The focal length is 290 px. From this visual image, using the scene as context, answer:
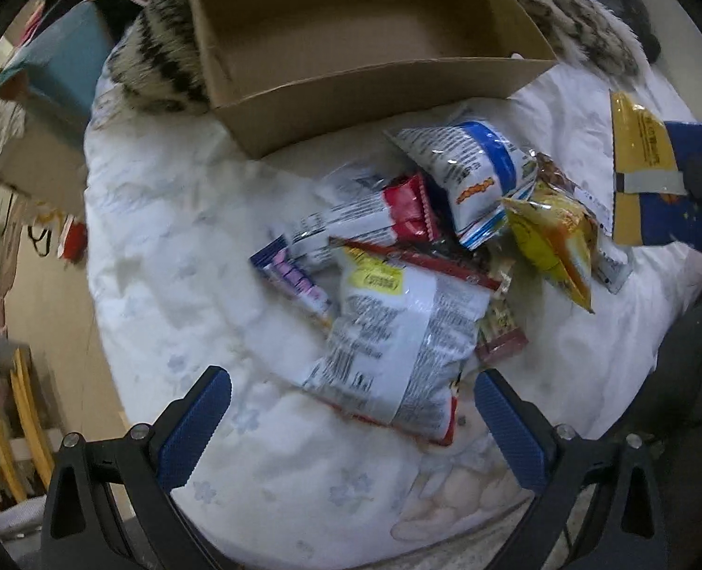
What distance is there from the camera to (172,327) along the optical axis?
0.191 m

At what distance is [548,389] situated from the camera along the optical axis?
0.167m

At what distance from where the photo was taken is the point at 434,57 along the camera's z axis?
22.8 centimetres

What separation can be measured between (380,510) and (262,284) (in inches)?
7.11

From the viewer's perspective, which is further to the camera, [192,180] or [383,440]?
[192,180]

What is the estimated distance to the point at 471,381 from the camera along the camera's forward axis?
0.172 m

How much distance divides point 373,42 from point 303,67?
0.080 metres

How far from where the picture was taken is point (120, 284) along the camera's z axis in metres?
0.202

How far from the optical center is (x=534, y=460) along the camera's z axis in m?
0.057

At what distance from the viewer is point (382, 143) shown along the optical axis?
0.705 feet

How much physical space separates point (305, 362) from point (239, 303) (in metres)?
0.062

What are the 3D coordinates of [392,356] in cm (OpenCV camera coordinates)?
(1.9, 3.3, 13.1)

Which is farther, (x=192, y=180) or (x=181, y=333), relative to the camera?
(x=192, y=180)

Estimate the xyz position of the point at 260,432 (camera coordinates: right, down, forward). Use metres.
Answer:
(-0.062, 0.101, 0.172)

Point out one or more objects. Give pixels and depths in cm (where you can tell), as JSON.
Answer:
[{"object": "large white snack bag", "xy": [397, 343], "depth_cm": 13.1}, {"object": "yellow bag", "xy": [551, 240], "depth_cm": 13.9}, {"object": "floor", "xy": [55, 292]}, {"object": "white-blue bag", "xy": [472, 170], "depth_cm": 15.4}, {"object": "box", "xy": [373, 95], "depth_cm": 17.3}, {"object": "red packet", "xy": [409, 208], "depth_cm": 16.7}]

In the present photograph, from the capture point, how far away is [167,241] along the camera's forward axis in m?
0.202

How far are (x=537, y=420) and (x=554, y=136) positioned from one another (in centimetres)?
28.6

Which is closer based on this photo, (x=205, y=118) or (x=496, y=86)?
(x=496, y=86)
